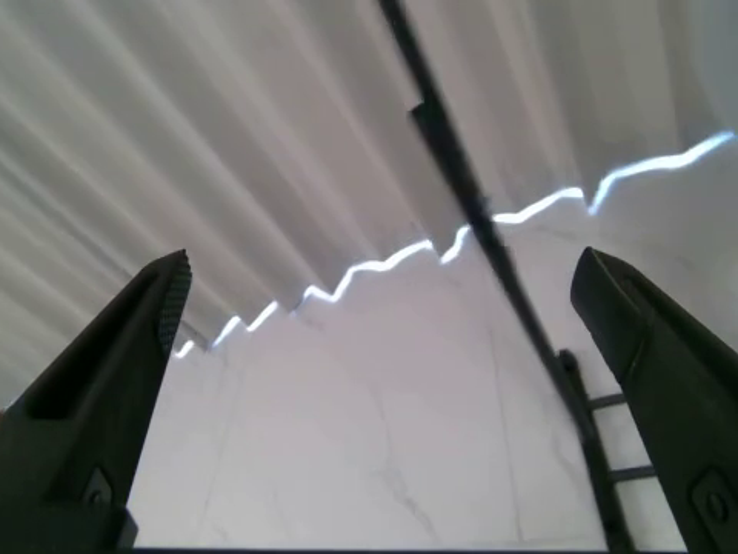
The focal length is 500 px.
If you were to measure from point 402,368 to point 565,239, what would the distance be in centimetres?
51.9

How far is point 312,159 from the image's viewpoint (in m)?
1.31

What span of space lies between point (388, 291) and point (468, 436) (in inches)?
20.93

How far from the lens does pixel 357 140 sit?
1.27 meters

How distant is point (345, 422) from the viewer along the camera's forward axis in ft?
4.00

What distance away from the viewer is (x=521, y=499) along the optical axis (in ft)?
3.01

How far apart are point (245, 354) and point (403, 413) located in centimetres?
64.8

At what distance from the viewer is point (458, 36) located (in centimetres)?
109.7

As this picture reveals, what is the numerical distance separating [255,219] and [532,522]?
1.01 m

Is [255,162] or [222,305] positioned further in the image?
[222,305]

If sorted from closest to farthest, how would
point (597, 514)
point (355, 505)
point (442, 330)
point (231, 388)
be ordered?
point (597, 514) → point (355, 505) → point (442, 330) → point (231, 388)

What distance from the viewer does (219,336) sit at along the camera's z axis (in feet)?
5.66

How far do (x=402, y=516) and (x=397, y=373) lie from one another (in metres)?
0.34

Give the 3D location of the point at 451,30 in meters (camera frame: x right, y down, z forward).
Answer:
(0.176, -0.536, 1.090)

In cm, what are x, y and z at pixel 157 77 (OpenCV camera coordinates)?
(-50.3, -47.2, 114.8)

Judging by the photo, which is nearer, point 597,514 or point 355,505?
point 597,514

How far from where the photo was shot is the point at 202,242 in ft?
4.81

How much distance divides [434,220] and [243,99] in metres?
0.60

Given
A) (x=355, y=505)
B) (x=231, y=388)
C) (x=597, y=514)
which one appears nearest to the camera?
(x=597, y=514)

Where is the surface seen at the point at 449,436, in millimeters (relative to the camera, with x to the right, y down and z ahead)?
(168, 338, 1066)

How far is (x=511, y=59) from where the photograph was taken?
113.0 centimetres

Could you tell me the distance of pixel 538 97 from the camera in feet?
3.85

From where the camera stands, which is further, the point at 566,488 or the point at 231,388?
the point at 231,388
